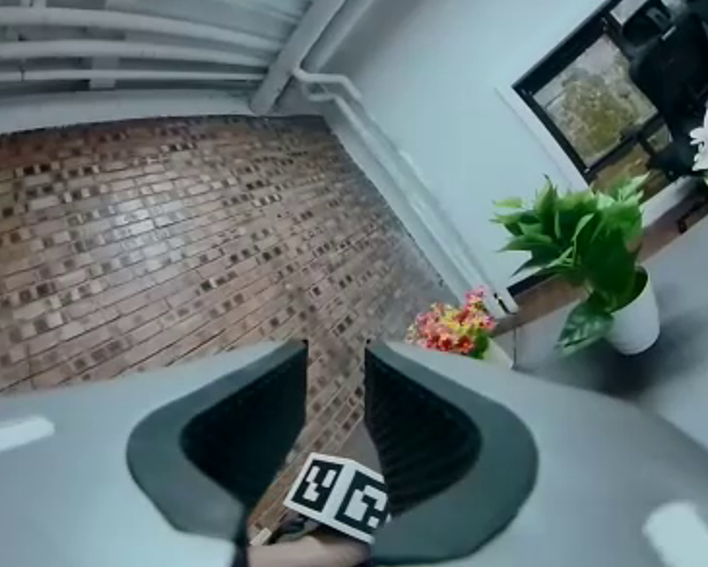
### Work out how far pixel <509, 68> is from the camera's viewpoint. Use metres.
1.60

### In terms of distance to the camera, which is greater: pixel <404, 191> or pixel <189, 45>?
pixel <404, 191>

### Taking depth into account, what's the distance between pixel <189, 45> and pixel <179, 255> (metres)?
1.29

### depth of pixel <516, 41>
Use metres.
1.48

